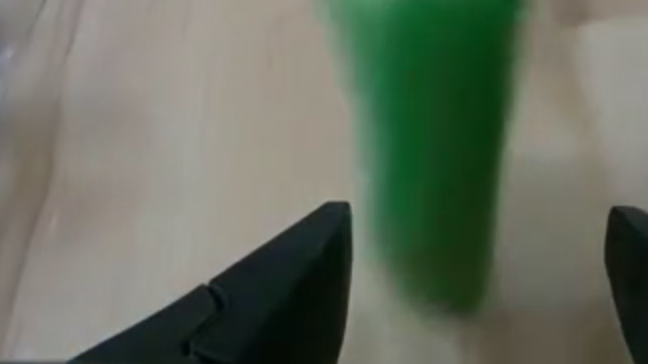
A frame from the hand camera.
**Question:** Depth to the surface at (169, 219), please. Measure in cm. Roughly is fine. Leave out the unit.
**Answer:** 14

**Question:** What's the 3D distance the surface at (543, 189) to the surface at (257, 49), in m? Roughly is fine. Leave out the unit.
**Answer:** 0.08

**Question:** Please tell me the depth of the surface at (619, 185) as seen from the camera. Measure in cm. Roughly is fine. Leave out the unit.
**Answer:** 13

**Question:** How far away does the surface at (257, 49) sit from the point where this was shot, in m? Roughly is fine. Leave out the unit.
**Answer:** 0.17

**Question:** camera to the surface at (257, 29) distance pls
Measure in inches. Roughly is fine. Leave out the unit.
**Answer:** 7

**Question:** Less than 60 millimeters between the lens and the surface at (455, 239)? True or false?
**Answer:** False

